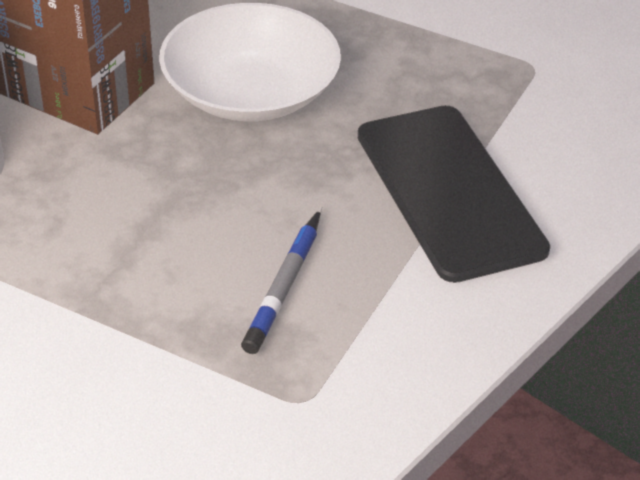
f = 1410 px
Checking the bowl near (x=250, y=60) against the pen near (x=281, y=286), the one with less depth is the pen.
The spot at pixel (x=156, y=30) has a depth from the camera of 102 cm.
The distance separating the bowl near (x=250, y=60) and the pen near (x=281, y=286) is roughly 23 cm.
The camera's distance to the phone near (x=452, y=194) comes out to 88 cm.
